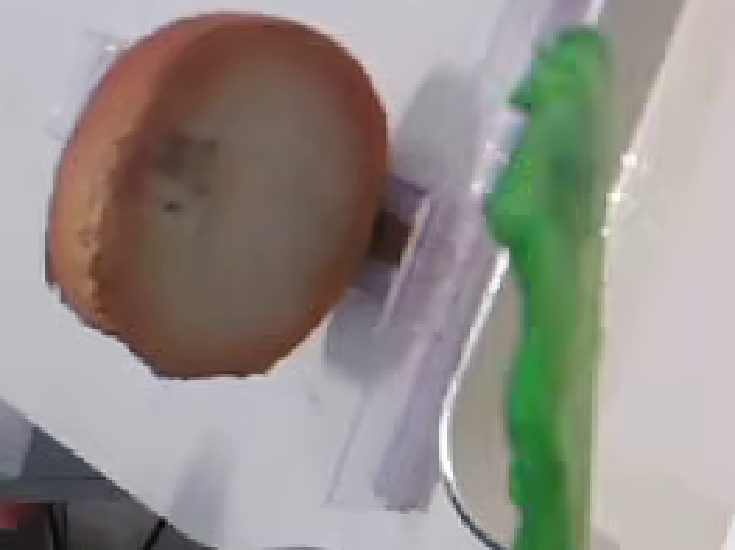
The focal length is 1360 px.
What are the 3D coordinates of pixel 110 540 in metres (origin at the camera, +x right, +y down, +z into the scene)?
(-0.285, 0.298, 1.561)

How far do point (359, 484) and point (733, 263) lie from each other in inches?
4.78

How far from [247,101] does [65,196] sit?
0.05 meters

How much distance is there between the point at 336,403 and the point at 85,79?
15.2cm

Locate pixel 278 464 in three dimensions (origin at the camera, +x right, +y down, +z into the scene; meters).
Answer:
(-0.026, 0.056, 0.407)

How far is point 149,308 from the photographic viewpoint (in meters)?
0.33

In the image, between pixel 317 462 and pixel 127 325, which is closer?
pixel 127 325

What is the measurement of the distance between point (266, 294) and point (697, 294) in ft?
0.36

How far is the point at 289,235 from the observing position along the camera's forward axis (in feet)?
1.17

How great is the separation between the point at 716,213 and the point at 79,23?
0.24 m

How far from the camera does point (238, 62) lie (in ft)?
1.08

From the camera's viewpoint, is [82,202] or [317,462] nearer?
[82,202]

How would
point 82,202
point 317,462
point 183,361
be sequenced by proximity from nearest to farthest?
point 82,202 → point 183,361 → point 317,462

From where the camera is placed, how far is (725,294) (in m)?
0.32

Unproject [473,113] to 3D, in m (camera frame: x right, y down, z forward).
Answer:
(0.029, -0.044, 0.375)

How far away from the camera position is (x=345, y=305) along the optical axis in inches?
15.55

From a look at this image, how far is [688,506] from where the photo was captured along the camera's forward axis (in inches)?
12.63

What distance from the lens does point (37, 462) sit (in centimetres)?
112.8

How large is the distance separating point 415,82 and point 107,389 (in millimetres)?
148

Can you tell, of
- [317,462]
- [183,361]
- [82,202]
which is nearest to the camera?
[82,202]

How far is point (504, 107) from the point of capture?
14.53 inches

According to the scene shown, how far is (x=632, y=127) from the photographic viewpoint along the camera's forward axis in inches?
13.39
